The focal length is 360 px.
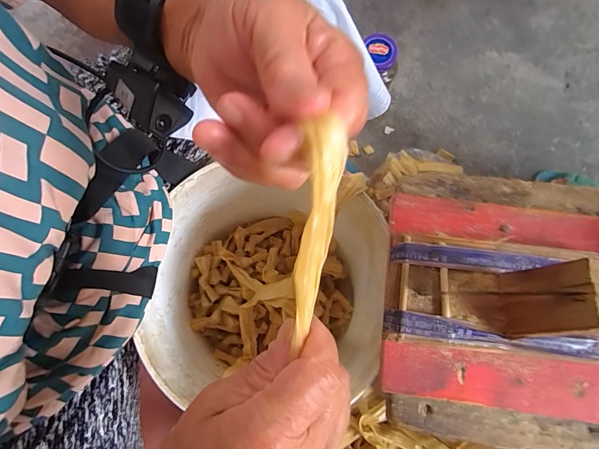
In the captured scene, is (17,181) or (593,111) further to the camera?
(593,111)

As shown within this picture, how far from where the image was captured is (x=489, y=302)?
286 mm

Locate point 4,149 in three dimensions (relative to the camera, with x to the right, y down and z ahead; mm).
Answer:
(-172, -44, 201)

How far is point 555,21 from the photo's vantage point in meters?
0.92

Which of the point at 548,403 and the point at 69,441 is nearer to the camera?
the point at 548,403

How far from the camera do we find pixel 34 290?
245mm

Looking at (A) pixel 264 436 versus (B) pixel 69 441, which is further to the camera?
(B) pixel 69 441

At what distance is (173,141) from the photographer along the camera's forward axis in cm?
38.8

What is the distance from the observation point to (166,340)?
0.43 metres

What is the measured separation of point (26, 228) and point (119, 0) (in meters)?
0.15

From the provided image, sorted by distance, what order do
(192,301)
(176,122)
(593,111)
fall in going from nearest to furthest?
(176,122), (192,301), (593,111)

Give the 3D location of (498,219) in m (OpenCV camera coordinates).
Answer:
(0.175, -0.004, 0.322)

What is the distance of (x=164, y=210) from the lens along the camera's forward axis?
355 millimetres

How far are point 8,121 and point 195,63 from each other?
0.12 metres

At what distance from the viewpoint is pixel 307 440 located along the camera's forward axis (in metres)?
0.15

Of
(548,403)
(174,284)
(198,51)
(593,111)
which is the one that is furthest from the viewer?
(593,111)

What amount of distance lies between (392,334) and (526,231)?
0.503 ft

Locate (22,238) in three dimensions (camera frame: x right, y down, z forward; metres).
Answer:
(-0.177, 0.009, 0.219)

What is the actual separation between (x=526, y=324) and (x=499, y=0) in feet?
3.25

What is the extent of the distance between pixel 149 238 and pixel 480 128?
2.606ft

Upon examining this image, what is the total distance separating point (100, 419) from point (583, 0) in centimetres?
133.5

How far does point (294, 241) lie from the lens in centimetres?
60.4

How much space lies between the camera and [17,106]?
0.691ft
